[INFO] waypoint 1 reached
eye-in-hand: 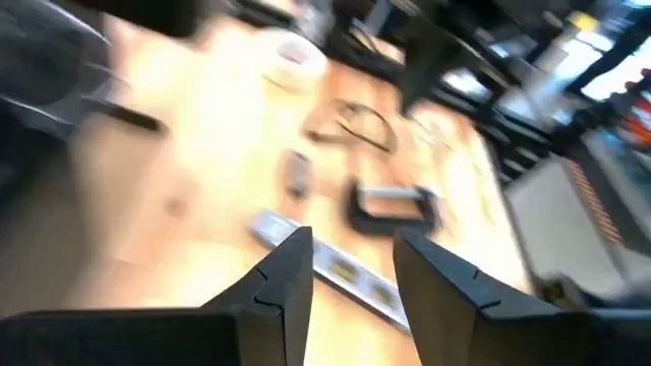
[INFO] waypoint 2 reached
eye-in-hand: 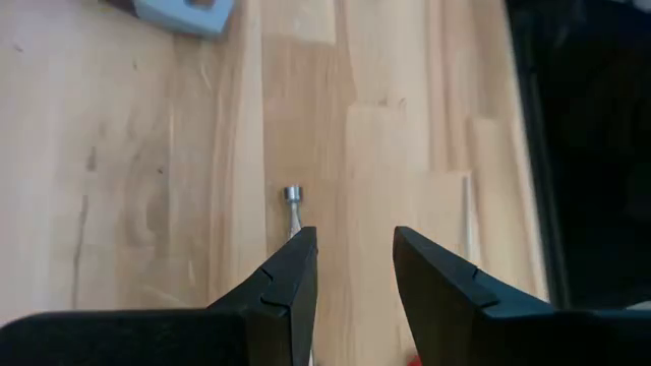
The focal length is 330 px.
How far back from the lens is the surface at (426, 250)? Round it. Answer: 3 in.
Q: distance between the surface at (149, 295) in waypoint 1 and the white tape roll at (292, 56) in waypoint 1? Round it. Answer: 18 in.
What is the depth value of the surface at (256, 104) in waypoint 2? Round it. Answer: 7 in.
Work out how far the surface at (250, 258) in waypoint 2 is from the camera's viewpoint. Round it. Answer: 6 in.
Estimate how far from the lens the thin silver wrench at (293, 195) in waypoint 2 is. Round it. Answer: 7 in.
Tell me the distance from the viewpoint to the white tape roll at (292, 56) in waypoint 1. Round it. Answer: 23 in.
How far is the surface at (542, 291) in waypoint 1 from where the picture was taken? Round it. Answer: 18 in.
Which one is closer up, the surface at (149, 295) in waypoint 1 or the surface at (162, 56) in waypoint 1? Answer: The surface at (149, 295) in waypoint 1.
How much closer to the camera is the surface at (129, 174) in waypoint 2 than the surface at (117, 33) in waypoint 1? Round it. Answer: 13 in.
